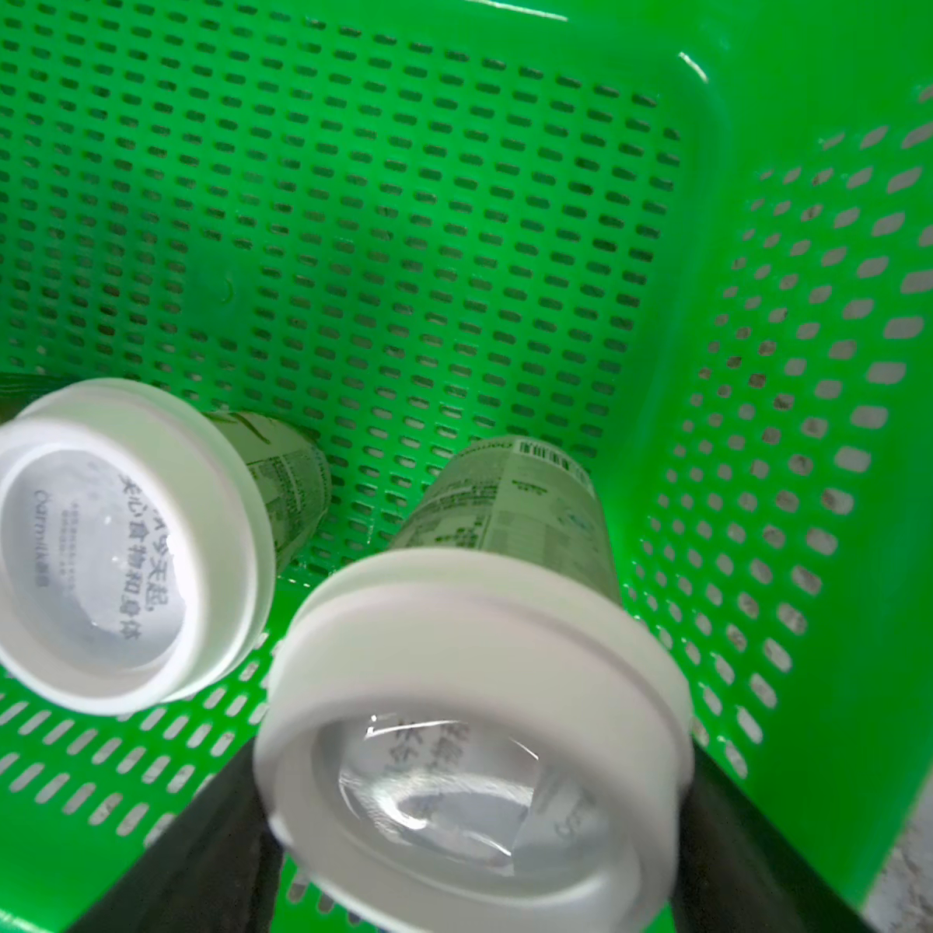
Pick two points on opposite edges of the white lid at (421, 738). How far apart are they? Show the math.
Physical span ≈ 6.0 cm
Edge pixels: (259, 733), (690, 748)
Apparent span = √((690 - 259)² + (748 - 733)²) = 431 px
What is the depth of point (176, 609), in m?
0.117
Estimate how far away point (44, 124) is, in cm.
18.2
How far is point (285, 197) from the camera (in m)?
0.174
